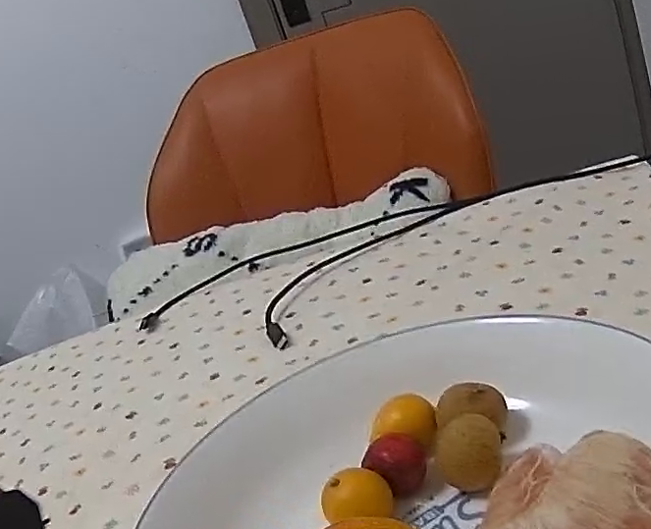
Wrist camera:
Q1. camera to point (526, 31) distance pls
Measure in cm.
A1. Approximately 166.4 cm

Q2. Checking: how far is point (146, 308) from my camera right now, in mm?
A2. Approximately 892 mm

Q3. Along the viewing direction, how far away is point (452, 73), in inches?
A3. Approximately 31.8 in

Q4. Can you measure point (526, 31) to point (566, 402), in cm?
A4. Approximately 157.8 cm

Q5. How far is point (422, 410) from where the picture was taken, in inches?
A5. Approximately 11.1 in

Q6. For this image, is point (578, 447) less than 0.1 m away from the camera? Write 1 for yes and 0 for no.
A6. 0

